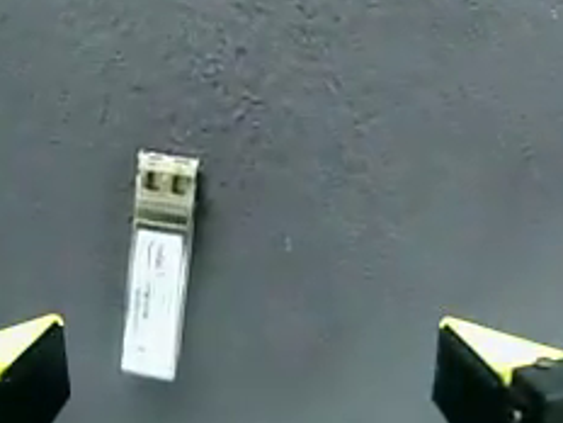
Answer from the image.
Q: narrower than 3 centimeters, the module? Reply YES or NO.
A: YES.
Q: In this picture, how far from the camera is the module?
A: Approx. 11.5 centimeters.
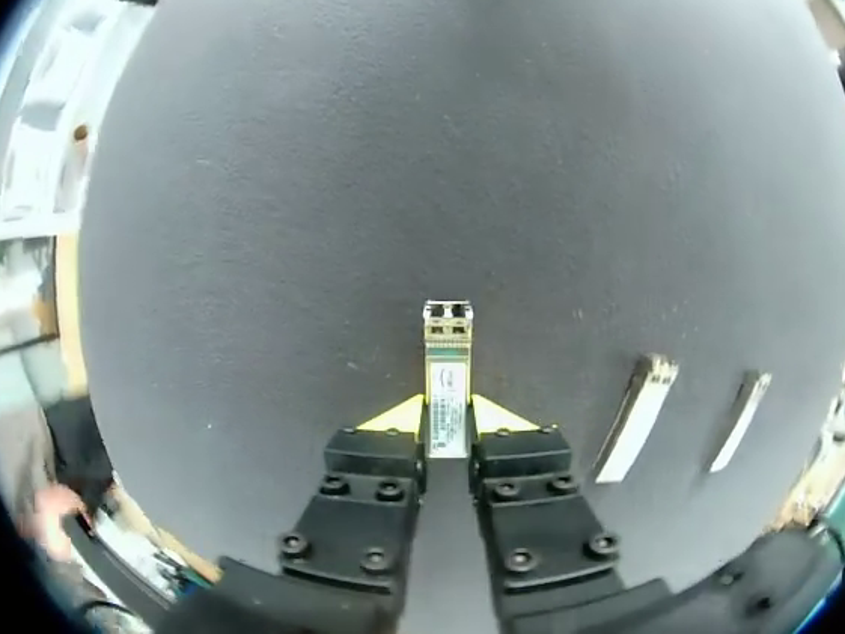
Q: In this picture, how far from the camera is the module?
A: Approx. 9.8 centimeters.
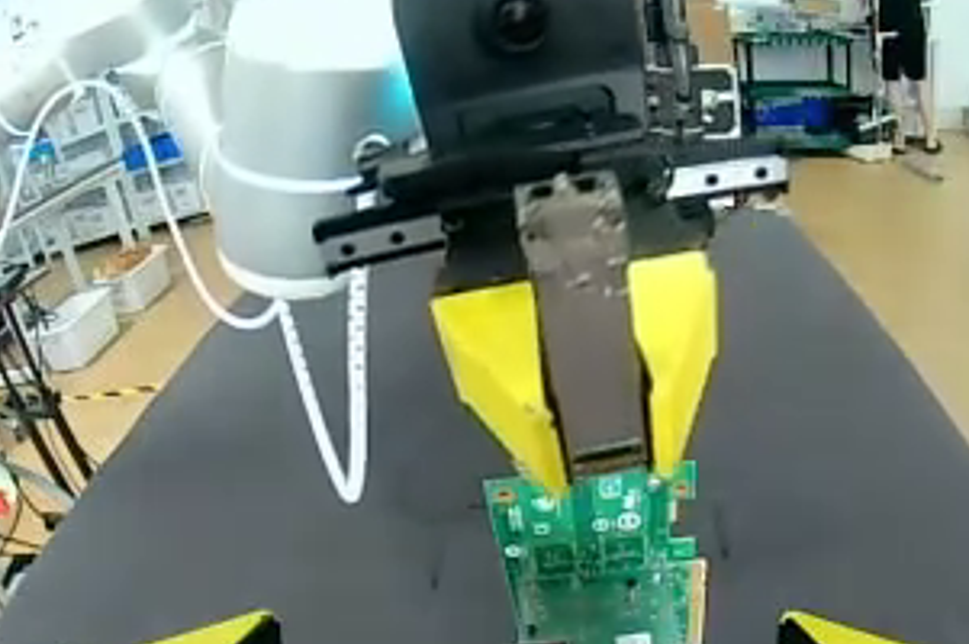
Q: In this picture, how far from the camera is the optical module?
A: Approx. 9.6 centimeters.
